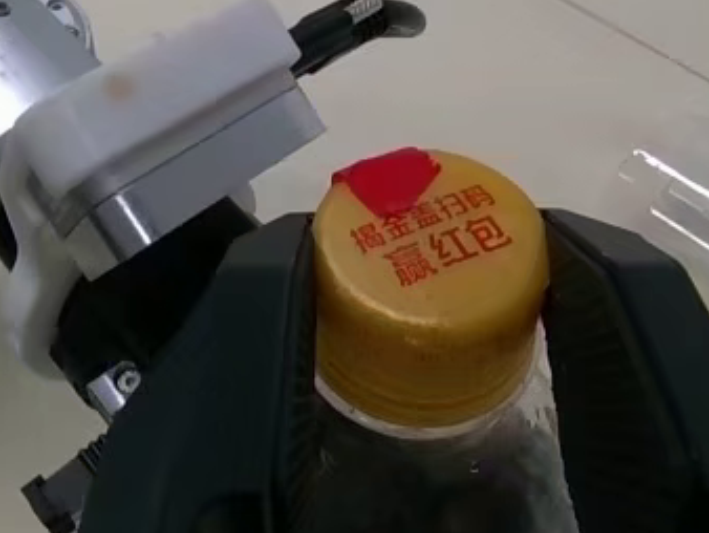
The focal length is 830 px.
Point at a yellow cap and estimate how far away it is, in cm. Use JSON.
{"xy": [431, 286], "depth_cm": 8.7}
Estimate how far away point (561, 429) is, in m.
0.088
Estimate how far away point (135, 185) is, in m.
0.129
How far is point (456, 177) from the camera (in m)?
0.098
